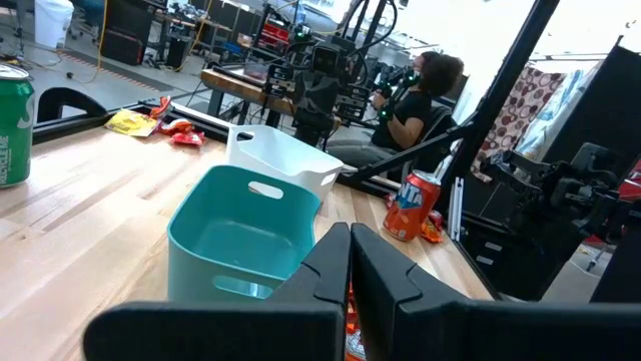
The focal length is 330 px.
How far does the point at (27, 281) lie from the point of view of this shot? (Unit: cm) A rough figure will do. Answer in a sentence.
Its depth is about 26 centimetres.
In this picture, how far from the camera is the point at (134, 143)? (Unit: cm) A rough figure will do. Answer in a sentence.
It's about 57 centimetres away.
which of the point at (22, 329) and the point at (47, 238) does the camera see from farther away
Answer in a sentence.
The point at (47, 238) sits farther back.
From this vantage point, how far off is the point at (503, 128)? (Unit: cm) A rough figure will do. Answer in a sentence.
The depth is 330 centimetres.
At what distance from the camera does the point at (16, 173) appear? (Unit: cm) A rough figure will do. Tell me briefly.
Approximately 35 centimetres.
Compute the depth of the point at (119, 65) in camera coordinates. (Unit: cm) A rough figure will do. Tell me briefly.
Approximately 465 centimetres.
